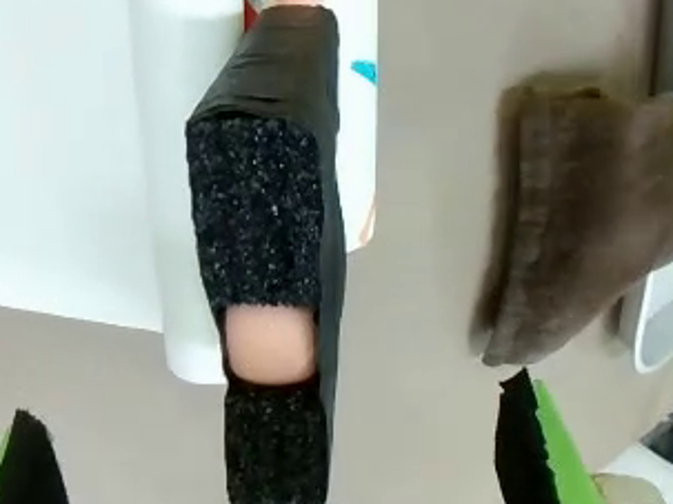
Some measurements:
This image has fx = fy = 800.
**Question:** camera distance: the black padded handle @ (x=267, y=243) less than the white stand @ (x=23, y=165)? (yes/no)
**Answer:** Yes.

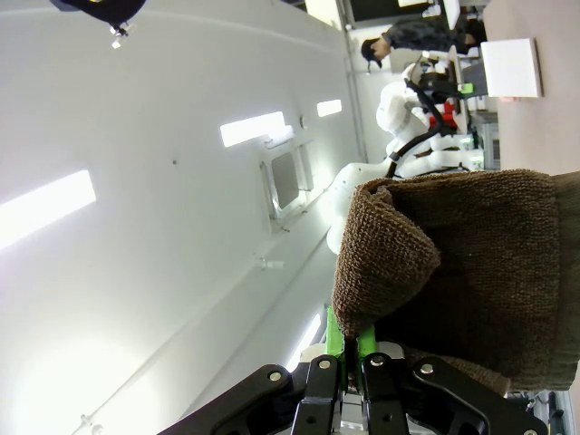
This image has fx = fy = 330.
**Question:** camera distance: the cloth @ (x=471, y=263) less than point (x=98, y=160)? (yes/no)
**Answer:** Yes.

